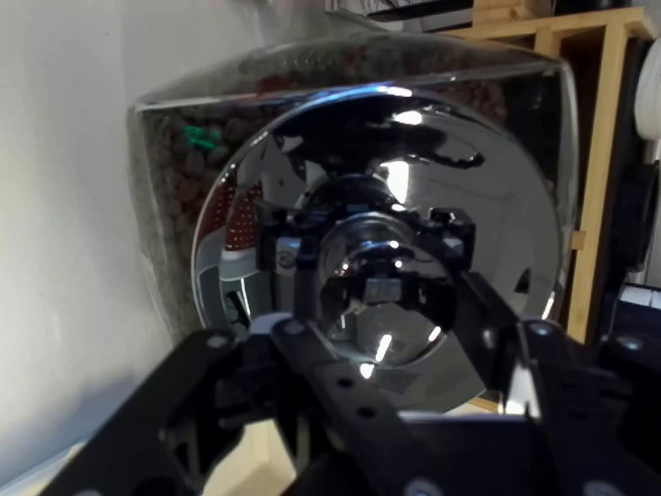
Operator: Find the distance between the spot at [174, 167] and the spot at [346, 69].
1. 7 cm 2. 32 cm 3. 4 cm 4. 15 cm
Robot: 1
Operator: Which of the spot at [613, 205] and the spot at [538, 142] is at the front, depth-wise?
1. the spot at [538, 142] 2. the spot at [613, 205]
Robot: 1
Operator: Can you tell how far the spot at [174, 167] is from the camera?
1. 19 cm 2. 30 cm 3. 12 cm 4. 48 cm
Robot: 1
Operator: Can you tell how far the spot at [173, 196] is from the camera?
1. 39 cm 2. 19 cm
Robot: 2
